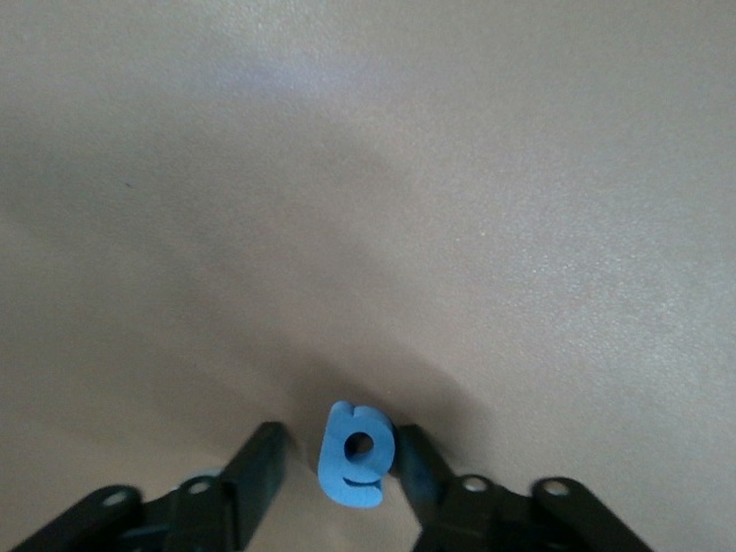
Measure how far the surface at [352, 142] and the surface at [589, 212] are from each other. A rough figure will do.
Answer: 0.08 meters or so.
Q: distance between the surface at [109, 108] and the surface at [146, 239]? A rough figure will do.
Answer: Looks like 0.04 meters.
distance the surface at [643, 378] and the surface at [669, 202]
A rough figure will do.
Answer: I'd say 0.06 meters.
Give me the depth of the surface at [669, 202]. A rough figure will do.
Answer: It's about 0.14 meters away.
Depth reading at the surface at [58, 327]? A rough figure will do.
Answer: Close to 0.15 meters.
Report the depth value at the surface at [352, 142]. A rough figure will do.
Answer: Looks like 0.14 meters.
